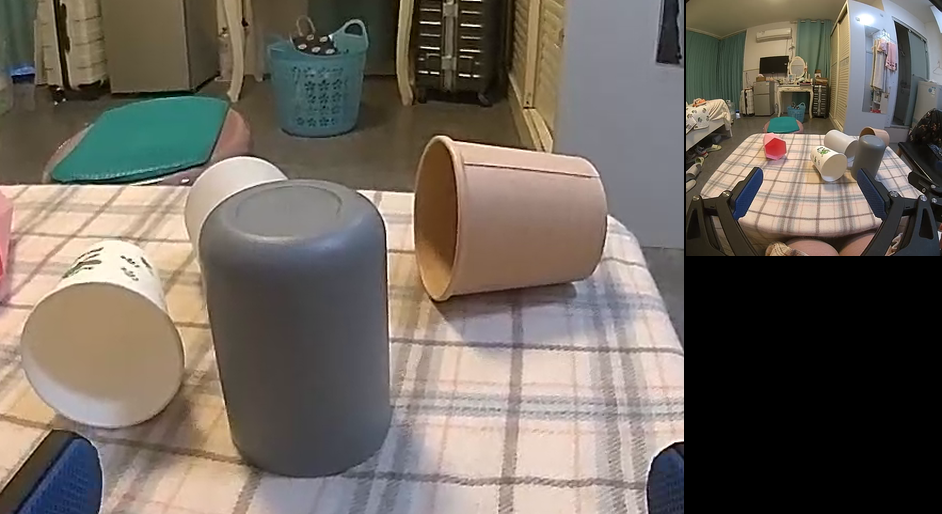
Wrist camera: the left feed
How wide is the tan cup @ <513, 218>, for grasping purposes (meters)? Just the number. 0.075
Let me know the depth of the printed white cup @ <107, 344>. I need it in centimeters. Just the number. 26.2
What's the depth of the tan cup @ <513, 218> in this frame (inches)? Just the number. 12.8
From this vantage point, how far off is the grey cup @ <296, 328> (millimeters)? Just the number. 221
